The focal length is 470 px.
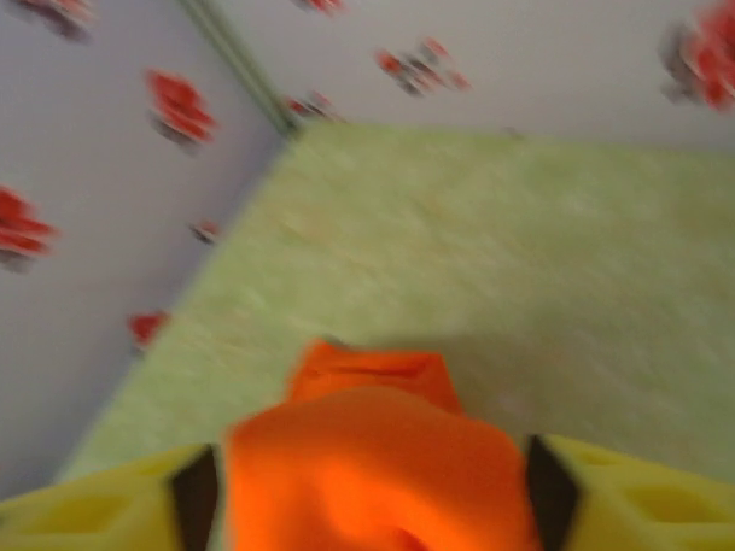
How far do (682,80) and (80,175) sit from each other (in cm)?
67.2

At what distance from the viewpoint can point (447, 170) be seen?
23.09 inches

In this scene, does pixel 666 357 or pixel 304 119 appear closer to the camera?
pixel 666 357

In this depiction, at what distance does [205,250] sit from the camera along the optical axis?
767 mm

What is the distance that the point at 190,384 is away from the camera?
588 mm

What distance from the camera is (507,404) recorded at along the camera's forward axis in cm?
41.3

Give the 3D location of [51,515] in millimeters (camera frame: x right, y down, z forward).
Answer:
(-46, 35, 68)

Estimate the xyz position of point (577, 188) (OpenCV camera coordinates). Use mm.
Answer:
(221, -91, 494)

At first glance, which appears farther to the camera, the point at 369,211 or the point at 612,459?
the point at 369,211

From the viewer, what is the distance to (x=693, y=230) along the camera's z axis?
421 millimetres

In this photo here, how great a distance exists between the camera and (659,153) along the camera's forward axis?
474 millimetres

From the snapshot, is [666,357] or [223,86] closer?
[666,357]

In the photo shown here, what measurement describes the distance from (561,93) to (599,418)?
32.4 centimetres

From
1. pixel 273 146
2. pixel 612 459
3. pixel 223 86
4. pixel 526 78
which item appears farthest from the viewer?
pixel 273 146

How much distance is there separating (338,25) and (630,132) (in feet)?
1.16

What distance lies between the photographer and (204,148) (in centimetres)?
71.8

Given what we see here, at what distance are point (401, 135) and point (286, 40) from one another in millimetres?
202

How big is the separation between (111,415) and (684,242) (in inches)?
27.26

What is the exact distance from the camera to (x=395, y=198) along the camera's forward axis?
60.0 centimetres

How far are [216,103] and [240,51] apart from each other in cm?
8.4

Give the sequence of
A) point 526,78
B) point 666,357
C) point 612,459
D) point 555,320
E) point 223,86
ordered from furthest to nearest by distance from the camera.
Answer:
1. point 223,86
2. point 526,78
3. point 555,320
4. point 666,357
5. point 612,459

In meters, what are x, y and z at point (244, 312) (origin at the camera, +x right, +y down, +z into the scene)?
(-0.160, 0.049, 0.611)

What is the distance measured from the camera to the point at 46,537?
60mm
